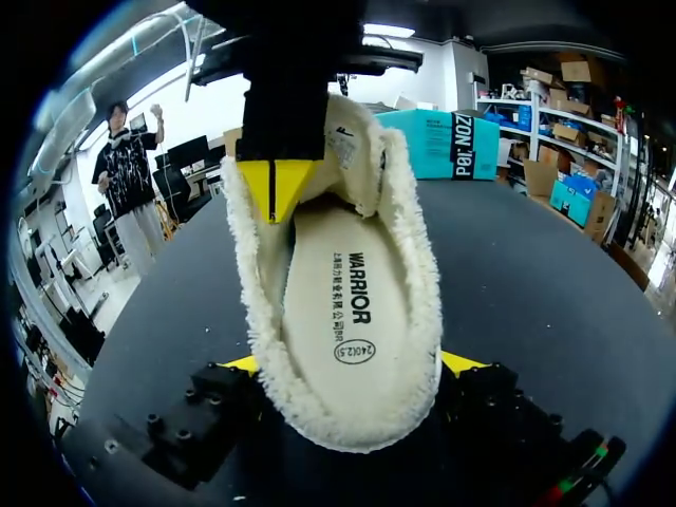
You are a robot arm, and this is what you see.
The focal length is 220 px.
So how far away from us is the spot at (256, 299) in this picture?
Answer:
The spot at (256, 299) sits about 81 millimetres away.
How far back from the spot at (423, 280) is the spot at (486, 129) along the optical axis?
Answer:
I'd say 266 millimetres.
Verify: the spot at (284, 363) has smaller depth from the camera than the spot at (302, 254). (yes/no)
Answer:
Yes.
